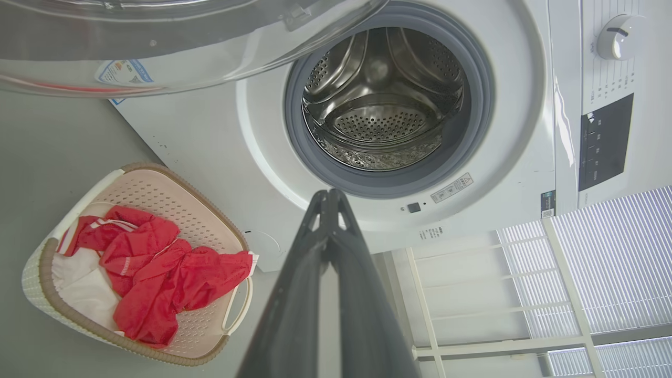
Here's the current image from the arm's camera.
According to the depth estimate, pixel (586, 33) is 32.3 cm from the camera.
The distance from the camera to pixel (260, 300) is 72.0 cm.
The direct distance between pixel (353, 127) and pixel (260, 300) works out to 54.9 cm.
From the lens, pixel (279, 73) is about 42.5 cm away.
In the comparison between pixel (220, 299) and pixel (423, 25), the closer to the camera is pixel (423, 25).
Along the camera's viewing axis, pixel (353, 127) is 50.6 cm out.
